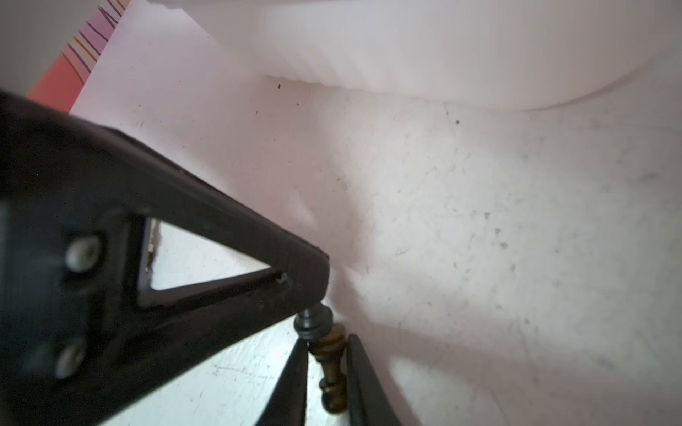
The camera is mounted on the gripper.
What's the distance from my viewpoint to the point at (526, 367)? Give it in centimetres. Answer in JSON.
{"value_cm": 7.5}
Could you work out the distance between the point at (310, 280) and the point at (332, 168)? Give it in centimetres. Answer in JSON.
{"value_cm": 6.4}
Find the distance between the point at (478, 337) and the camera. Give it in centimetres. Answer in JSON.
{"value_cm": 8.3}
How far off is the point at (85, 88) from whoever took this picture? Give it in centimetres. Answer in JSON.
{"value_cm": 42.3}
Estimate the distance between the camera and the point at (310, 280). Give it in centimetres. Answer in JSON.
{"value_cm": 7.9}
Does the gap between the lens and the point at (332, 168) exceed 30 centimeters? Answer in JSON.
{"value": false}
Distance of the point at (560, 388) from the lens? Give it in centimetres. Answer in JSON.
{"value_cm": 7.1}
